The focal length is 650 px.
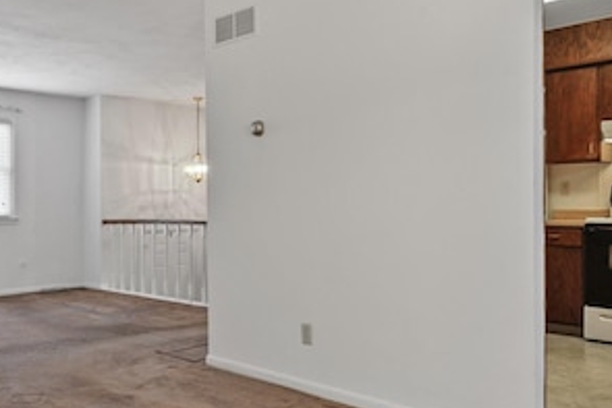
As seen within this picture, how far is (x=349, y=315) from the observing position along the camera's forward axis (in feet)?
11.9

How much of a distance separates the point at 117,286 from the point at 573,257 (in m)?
5.40

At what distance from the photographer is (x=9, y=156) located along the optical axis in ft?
25.7

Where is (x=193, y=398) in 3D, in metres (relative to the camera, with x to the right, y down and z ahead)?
(-0.65, 1.11, 3.66)

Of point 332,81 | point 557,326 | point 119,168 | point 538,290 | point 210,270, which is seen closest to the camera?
point 538,290

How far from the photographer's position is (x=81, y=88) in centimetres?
787

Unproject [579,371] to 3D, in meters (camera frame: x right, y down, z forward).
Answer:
(1.77, 1.11, 4.52)

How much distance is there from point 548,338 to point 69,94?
248 inches

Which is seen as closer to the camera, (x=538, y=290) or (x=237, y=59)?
(x=538, y=290)

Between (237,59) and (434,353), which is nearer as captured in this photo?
(434,353)

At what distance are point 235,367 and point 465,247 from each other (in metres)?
1.84

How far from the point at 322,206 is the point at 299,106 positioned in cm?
61

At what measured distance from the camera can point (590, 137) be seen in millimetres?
5730

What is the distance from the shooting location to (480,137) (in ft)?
10.2

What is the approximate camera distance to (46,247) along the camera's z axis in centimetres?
823

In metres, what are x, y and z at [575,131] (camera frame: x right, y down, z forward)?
(2.25, -0.62, 5.80)

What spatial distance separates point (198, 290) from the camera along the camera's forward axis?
7648 mm

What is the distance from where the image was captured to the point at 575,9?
17.1 feet

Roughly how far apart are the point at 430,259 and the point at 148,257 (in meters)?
5.46

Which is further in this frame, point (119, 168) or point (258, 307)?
point (119, 168)

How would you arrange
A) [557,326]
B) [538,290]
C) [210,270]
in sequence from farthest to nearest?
[557,326]
[210,270]
[538,290]

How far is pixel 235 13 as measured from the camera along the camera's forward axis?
4206 mm

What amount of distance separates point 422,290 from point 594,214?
330cm
